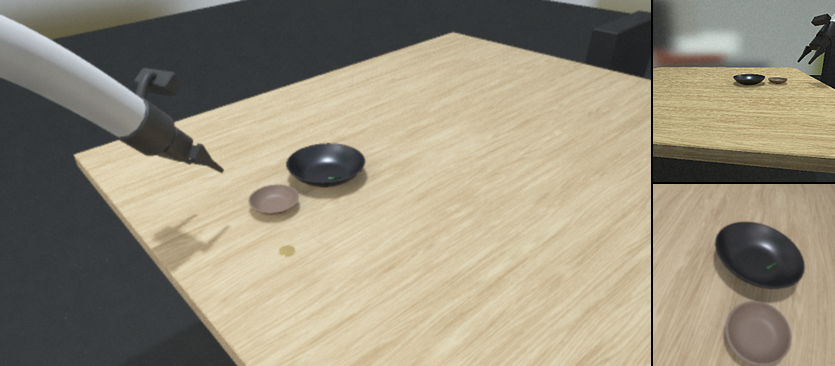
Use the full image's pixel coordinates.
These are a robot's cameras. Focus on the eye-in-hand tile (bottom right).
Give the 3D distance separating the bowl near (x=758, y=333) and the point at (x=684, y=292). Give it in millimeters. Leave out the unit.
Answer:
114
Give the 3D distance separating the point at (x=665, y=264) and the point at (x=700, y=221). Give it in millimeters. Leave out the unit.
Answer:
128
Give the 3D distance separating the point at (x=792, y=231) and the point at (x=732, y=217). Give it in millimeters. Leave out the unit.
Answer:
131
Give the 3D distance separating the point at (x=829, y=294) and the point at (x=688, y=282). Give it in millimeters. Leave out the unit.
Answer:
240
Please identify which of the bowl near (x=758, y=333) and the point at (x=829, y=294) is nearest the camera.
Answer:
bowl near (x=758, y=333)
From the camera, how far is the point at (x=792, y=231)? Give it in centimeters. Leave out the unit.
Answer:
44.3
